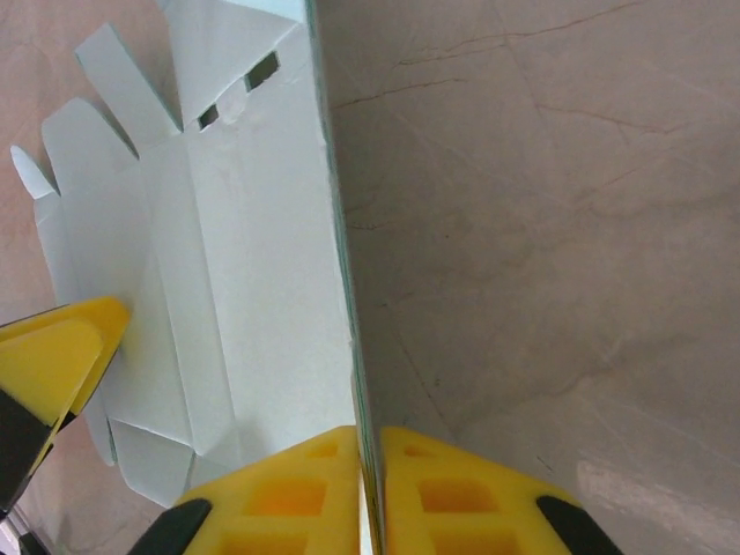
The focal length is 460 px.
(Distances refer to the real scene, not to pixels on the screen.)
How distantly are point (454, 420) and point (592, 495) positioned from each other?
38 millimetres

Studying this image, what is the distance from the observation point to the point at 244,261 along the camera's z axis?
16.7cm

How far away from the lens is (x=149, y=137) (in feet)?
0.64

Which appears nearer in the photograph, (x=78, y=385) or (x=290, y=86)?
(x=290, y=86)

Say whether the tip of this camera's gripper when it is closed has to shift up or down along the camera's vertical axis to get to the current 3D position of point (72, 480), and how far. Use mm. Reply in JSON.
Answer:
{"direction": "down", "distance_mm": 124}

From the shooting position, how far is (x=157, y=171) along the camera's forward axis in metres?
0.20

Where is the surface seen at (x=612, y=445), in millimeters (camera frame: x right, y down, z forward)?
(57, 39, 104)

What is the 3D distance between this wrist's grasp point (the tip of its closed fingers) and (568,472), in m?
0.05

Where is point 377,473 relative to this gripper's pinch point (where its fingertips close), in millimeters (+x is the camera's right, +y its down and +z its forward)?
(1, -1, -13)

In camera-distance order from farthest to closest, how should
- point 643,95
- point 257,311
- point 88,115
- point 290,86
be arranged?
point 88,115 > point 257,311 > point 290,86 > point 643,95

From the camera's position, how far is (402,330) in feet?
0.44

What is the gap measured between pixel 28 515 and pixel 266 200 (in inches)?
20.38

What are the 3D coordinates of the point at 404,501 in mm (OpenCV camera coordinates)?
(6, 31, 63)

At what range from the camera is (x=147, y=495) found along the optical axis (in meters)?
0.25

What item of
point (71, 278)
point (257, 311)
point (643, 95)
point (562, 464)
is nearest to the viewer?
point (643, 95)

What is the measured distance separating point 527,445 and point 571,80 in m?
0.09

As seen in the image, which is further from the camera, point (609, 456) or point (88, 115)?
point (88, 115)

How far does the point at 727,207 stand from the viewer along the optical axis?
0.08 m

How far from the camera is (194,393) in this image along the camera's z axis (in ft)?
0.68

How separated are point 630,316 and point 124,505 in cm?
32.5

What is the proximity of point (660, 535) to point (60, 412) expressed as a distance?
19.8cm

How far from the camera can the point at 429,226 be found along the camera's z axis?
0.12 m

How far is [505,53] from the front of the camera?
10.4 centimetres

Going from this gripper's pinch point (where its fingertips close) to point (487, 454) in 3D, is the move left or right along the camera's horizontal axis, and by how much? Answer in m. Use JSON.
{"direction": "right", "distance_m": 0.032}

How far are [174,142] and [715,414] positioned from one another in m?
0.20

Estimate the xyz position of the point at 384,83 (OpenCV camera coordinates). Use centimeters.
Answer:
(0.5, -5.4, 12.4)

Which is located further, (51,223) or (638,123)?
(51,223)
